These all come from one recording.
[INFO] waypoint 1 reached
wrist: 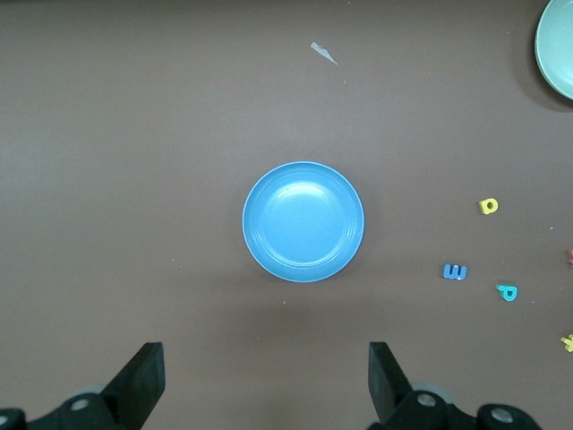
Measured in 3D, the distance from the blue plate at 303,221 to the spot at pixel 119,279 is 0.340 metres.
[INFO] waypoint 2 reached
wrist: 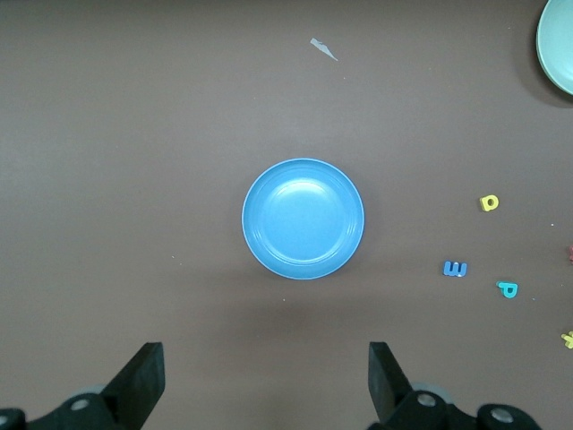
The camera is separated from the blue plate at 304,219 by 0.581 metres.
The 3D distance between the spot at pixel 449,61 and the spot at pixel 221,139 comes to 0.393 metres.
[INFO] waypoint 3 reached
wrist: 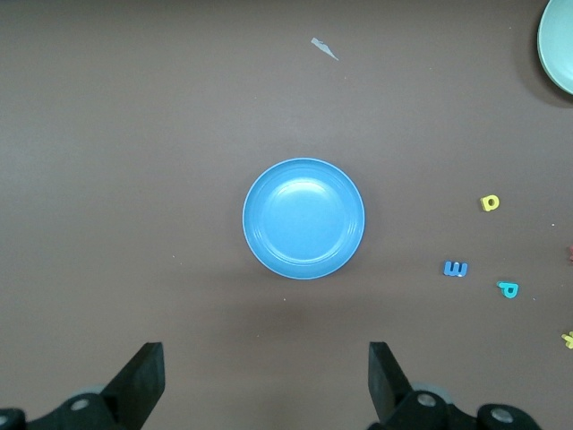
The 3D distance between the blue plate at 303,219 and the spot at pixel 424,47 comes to 0.339 metres.
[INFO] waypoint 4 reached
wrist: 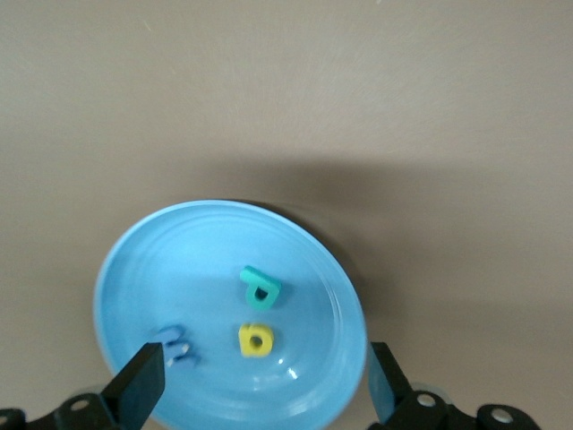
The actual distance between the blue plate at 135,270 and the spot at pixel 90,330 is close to 0.090 metres.
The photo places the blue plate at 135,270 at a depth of 0.257 metres.
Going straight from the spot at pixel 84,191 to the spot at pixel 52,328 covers 0.132 metres.
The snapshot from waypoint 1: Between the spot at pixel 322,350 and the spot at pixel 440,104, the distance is 0.460 metres.
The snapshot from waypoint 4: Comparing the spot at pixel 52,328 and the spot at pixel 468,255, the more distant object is the spot at pixel 52,328.
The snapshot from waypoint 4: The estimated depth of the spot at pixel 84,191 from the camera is 0.266 metres.
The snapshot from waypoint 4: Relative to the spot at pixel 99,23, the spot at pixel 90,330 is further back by 0.063 metres.
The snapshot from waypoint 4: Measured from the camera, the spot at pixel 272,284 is 0.249 metres away.
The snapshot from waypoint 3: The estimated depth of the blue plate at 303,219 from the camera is 0.581 metres.
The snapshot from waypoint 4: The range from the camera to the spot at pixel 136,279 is 0.260 metres.
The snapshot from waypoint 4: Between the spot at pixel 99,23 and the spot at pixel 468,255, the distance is 0.299 metres.
